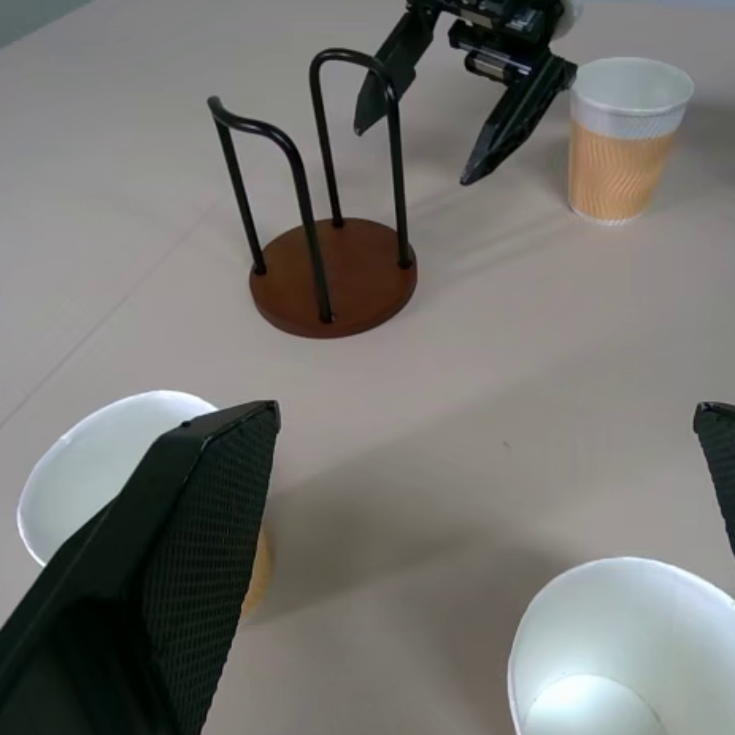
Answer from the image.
**Question:** Toward the holder near [353, 288], how far does the yellow-tan ribbed paper cup near [635, 121] need to go in each camera direction: left/right, up/down, forward/back?
**Answer:** left by 162 mm, down by 92 mm and forward by 26 mm

**Question:** Does the width of the yellow-tan ribbed paper cup fall short of 100 mm? True or false?
**Answer:** true

